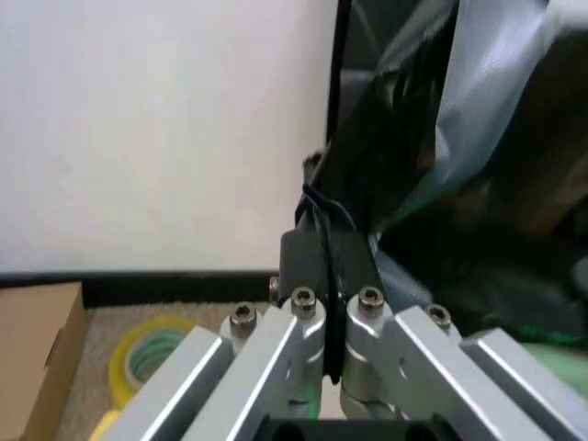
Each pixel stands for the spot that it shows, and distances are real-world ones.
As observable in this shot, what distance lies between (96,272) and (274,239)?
29.2 cm

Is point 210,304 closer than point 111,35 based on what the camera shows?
No

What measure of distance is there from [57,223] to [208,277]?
0.753 feet

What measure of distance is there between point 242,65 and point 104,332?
37.1 cm

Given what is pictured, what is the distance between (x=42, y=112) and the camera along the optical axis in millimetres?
393

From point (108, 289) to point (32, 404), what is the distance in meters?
0.190

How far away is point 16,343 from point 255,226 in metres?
0.329

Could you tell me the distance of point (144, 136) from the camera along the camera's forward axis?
429 mm

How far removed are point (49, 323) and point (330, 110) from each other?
0.442m

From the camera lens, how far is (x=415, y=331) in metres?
0.071

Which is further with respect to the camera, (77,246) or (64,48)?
(77,246)

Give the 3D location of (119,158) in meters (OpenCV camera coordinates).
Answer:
(-0.251, -0.070, 0.431)

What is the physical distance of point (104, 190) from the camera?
0.441 meters

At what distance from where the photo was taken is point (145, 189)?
0.454 metres

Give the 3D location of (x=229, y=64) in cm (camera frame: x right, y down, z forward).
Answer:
(-9.0, -16.7, 42.1)

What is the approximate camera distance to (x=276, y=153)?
0.477 meters

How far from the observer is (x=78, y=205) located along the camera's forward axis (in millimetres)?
440

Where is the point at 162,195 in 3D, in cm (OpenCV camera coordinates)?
(-20.2, -3.2, 46.1)

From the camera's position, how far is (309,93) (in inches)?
18.00

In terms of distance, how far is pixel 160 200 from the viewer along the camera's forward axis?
46.4 cm
